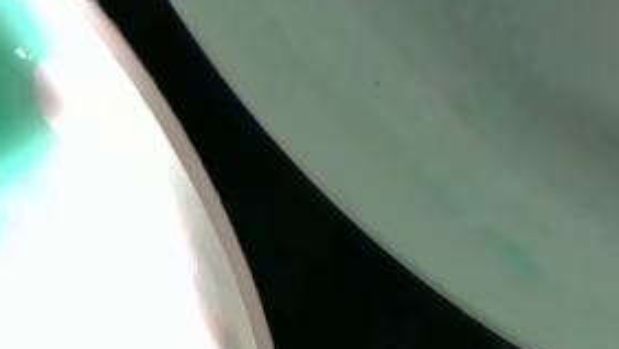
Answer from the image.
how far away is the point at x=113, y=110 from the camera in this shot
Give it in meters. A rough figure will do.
About 0.09 metres.
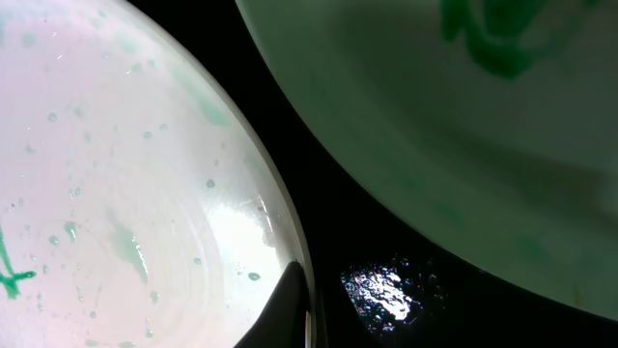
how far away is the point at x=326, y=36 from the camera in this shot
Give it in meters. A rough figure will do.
About 0.07 metres.
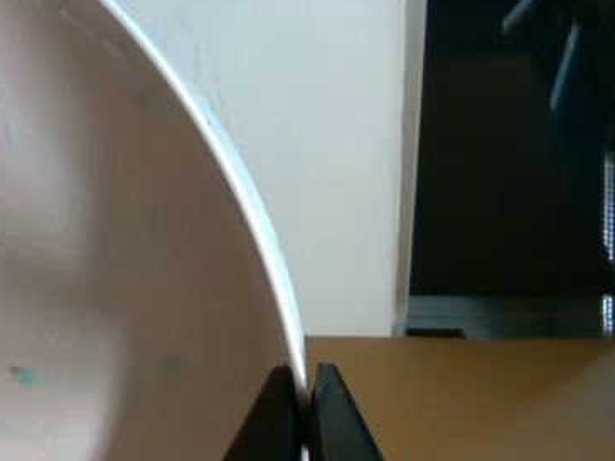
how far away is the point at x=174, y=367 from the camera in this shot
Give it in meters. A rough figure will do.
About 0.11 metres.
